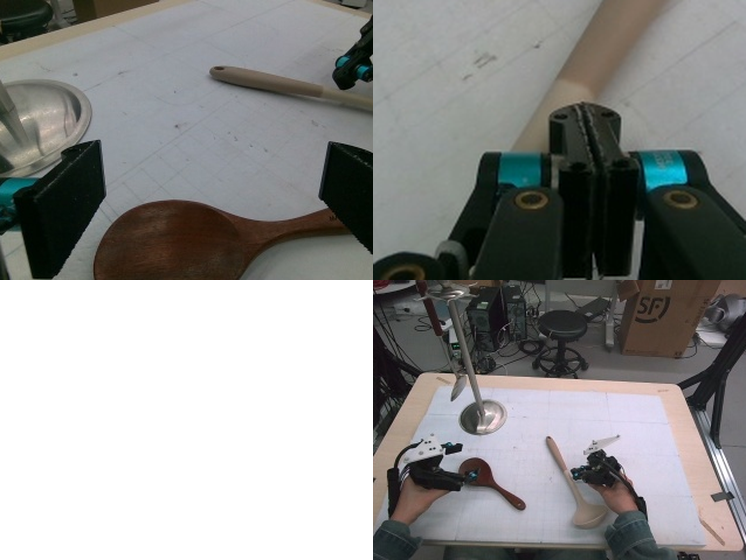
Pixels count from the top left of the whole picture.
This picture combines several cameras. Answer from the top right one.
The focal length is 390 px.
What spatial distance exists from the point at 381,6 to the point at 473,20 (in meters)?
0.048

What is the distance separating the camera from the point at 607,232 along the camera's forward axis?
0.251 ft

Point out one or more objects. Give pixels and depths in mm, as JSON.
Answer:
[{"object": "beige handle", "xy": [636, 8], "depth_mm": 119}]

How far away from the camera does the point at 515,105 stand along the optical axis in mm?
138

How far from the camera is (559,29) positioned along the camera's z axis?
5.80 inches

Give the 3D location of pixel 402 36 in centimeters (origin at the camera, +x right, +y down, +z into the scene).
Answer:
(-6.7, -4.4, 16.0)

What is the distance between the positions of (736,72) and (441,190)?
0.106 meters

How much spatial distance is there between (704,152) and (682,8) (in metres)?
0.056

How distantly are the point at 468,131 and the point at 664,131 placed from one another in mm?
67

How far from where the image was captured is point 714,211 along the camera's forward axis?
2.54 inches

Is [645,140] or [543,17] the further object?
[543,17]

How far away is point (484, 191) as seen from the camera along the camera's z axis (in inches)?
2.98

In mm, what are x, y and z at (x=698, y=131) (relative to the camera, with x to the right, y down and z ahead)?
(44, -3, 124)

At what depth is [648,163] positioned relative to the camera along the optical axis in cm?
7.8

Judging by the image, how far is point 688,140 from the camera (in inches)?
4.86

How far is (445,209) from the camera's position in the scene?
12.8cm
